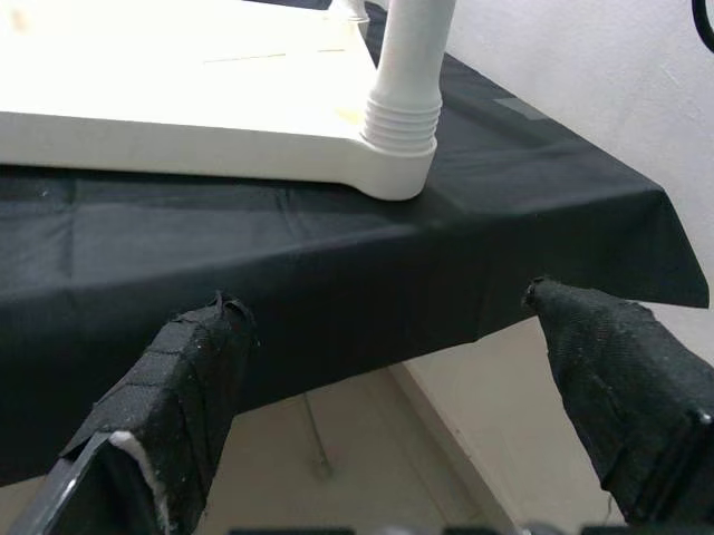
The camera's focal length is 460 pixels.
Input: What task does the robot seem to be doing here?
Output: The task isn't clear, but the gripper is facing the edge of a cloth-covered table with a white plastic item on it.
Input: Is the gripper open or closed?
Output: The gripper is open, with its two fingers wide apart.
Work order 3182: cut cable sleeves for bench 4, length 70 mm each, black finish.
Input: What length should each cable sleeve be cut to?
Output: 70 mm
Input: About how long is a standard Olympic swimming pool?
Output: A standard Olympic swimming pool is 50 metres long.
Input: How far is it from the surface at (x=683, y=194) over to the spot at (x=393, y=173) in m?
Output: 0.323 m
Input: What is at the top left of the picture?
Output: A white plastic rack or stand with ridged posts
Input: what depth is the surface at (x=646, y=464) at
Measure in m.
Output: 0.066 m
Input: Of the surface at (x=214, y=448) and the spot at (x=393, y=173), which is a longer way from the camera?
Output: the spot at (x=393, y=173)
Input: Please report the distance between the lens and the surface at (x=668, y=406). Measure in m.
Output: 0.064 m
